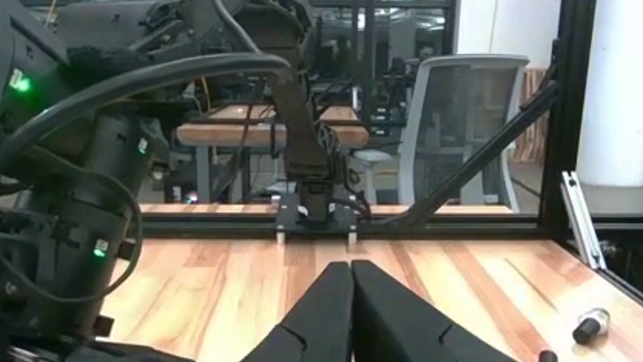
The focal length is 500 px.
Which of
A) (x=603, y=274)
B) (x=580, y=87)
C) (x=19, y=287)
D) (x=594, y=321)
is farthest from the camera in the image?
(x=580, y=87)

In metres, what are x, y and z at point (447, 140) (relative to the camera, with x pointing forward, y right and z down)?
(1.825, 0.457, -0.145)

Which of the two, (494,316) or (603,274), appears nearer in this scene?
(494,316)

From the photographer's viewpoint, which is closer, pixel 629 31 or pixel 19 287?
pixel 19 287

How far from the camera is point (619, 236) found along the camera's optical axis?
0.79 metres

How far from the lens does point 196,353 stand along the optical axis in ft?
1.50

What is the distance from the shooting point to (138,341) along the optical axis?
47.6cm

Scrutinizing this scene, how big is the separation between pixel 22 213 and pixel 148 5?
13.0 centimetres

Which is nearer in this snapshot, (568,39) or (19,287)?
(19,287)

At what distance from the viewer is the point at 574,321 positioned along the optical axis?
537mm

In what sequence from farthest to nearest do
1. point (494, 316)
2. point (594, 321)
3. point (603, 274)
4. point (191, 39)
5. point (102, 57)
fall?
point (603, 274) → point (494, 316) → point (594, 321) → point (191, 39) → point (102, 57)

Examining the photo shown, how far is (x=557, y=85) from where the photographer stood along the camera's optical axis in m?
0.72

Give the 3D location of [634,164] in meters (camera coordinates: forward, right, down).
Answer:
(3.658, 2.270, -0.123)

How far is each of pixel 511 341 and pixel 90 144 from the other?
429mm

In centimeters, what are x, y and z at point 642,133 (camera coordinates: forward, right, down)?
(361.8, 229.9, -34.3)

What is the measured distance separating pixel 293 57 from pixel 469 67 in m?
1.38

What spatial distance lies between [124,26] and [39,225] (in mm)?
114

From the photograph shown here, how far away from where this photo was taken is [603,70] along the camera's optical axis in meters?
3.57

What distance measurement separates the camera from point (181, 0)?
0.29 m

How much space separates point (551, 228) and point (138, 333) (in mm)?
607

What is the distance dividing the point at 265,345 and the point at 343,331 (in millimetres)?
12

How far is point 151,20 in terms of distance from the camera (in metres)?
0.27

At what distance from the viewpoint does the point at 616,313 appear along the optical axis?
555 mm
